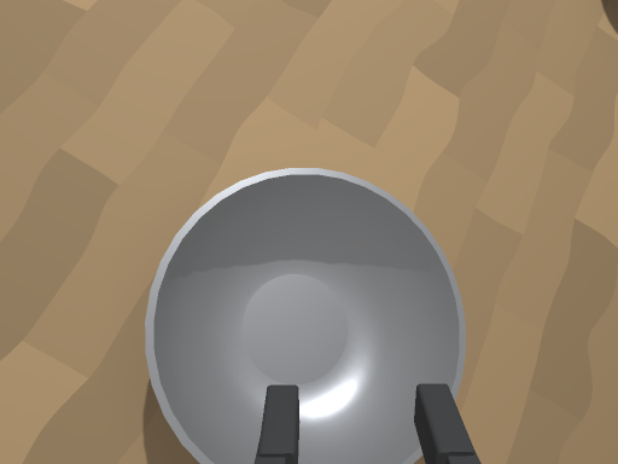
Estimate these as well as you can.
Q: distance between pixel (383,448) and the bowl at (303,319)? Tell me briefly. Roughly 66 mm.
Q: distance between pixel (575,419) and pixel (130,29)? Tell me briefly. Roughly 312 mm.
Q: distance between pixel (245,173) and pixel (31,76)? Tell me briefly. Roughly 110 mm.
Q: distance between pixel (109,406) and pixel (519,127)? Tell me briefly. Roughly 272 mm.
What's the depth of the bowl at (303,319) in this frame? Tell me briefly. Roughly 229 mm.
